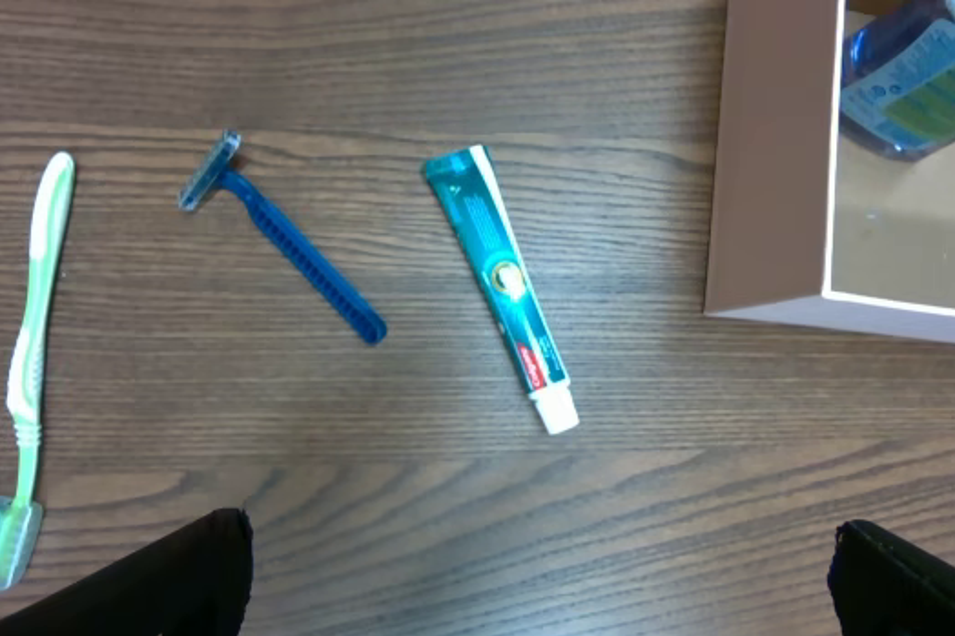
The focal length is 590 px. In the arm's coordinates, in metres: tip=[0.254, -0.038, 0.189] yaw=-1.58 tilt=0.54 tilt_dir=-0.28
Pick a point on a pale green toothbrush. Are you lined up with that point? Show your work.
Pale green toothbrush: pixel (2, 520)
Spot straight below the gripper: (477, 424)
Error right in the image ~ -0.201 m
Error up in the image ~ -0.039 m
Image right, in the arm's axes = (cos(yaw), sin(yaw)) = (cos(-1.58), sin(-1.58)) = (-0.009, -1.000)
Image up, in the arm's axes = (-sin(yaw), cos(yaw)) = (1.000, -0.009)
Move = error right * image right + error up * image up = -0.201 * (-0.009, -1.000) + (-0.039) * (1.000, -0.009) = (-0.037, 0.201) m
New position = tip + move = (0.254, -0.038) + (-0.037, 0.201) = (0.217, 0.163) m
Length of the move = sqrt((-0.037)**2 + 0.201**2) = 0.204 m
Lined up (within 0.02 m)? 0.204 >= 0.02, so no
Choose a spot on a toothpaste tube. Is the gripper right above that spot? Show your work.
Toothpaste tube: pixel (460, 174)
Spot straight below the gripper: (477, 424)
Error right in the image ~ -0.010 m
Error up in the image ~ 0.121 m
Image right, in the arm's axes = (cos(yaw), sin(yaw)) = (cos(-1.58), sin(-1.58)) = (-0.009, -1.000)
Image up, in the arm's axes = (-sin(yaw), cos(yaw)) = (1.000, -0.009)
Move = error right * image right + error up * image up = -0.010 * (-0.009, -1.000) + 0.121 * (1.000, -0.009) = (0.121, 0.009) m
New position = tip + move = (0.254, -0.038) + (0.121, 0.009) = (0.375, -0.029) m
Length of the move = sqrt(0.121**2 + 0.009**2) = 0.121 m
Lined up (within 0.02 m)? 0.121 >= 0.02, so no
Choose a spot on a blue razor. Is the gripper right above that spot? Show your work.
Blue razor: pixel (217, 175)
Spot straight below the gripper: (477, 424)
Error right in the image ~ -0.120 m
Error up in the image ~ 0.114 m
Image right, in the arm's axes = (cos(yaw), sin(yaw)) = (cos(-1.58), sin(-1.58)) = (-0.009, -1.000)
Image up, in the arm's axes = (-sin(yaw), cos(yaw)) = (1.000, -0.009)
Move = error right * image right + error up * image up = -0.120 * (-0.009, -1.000) + 0.114 * (1.000, -0.009) = (0.115, 0.119) m
New position = tip + move = (0.254, -0.038) + (0.115, 0.119) = (0.369, 0.081) m
Length of the move = sqrt(0.115**2 + 0.119**2) = 0.165 m
Lined up (within 0.02 m)? 0.165 >= 0.02, so no
